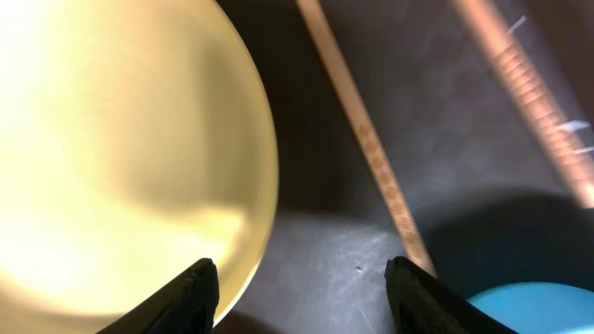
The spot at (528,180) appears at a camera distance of twelve centimetres.
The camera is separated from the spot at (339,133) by thirteen centimetres.
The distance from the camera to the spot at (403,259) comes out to nine centimetres.
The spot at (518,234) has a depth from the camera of twelve centimetres.
